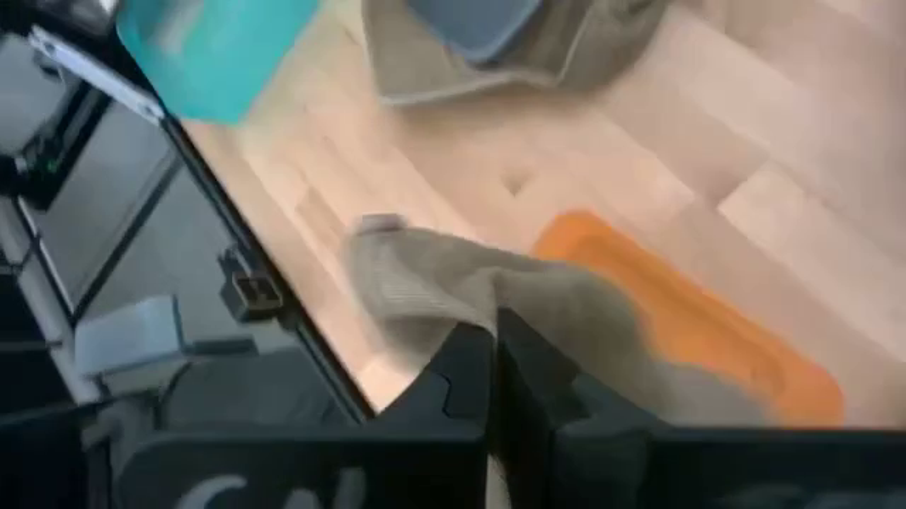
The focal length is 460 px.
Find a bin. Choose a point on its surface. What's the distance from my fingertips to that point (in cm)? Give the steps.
Where the fingertips would meet: at (499, 332), depth: about 10.9 cm
Bin: at (695, 332), depth: about 33.4 cm
Forward = object depth - fingertip depth = 33.4 - 10.9 = 22.5 cm
Right of the fingertips: about 16.5 cm
Down from the fingertips: about 3.9 cm
Straight-line distance = sqrt(forward^2 + right^2 + down^2) = sqrt(22.5^2 + 16.5^2 + 3.9^2) = 28.2 cm
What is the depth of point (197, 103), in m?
0.494
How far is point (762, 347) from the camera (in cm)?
31.6
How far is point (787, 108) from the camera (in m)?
0.313
